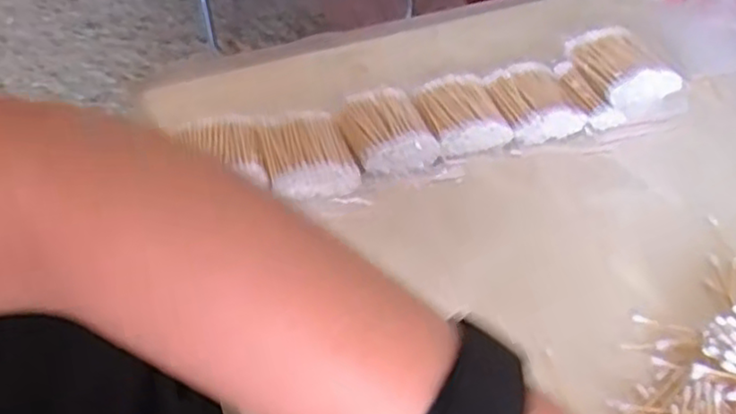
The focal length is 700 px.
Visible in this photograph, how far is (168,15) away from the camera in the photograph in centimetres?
140.3

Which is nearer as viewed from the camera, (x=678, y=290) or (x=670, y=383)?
(x=670, y=383)

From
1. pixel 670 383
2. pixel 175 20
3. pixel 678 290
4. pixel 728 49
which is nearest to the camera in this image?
pixel 670 383

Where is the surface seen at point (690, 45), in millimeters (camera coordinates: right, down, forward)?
(289, -145, 628)

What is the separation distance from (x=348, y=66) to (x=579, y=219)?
0.807 ft

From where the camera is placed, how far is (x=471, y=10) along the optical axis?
0.687 metres

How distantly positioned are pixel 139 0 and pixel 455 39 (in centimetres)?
103.8

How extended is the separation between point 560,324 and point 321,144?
222 millimetres

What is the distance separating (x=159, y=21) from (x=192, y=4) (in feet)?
0.256

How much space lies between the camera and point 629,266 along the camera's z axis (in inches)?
19.01

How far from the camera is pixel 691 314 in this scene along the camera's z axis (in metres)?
0.457

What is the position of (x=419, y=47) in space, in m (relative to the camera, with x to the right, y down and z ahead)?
(0.046, -0.143, 0.630)

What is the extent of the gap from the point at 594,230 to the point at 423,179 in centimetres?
12.9

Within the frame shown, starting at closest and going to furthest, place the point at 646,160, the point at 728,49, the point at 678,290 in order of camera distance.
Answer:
the point at 678,290, the point at 646,160, the point at 728,49

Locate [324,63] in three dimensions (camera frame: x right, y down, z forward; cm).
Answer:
(-3.9, -13.1, 63.7)

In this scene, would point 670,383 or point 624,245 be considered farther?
point 624,245

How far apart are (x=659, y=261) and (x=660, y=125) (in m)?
0.124

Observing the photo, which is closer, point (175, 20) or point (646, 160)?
point (646, 160)

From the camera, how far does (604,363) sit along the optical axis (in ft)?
1.417

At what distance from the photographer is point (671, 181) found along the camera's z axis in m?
0.526

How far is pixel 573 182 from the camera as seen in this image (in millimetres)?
529

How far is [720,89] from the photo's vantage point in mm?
583

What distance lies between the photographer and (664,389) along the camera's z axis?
1.359 feet
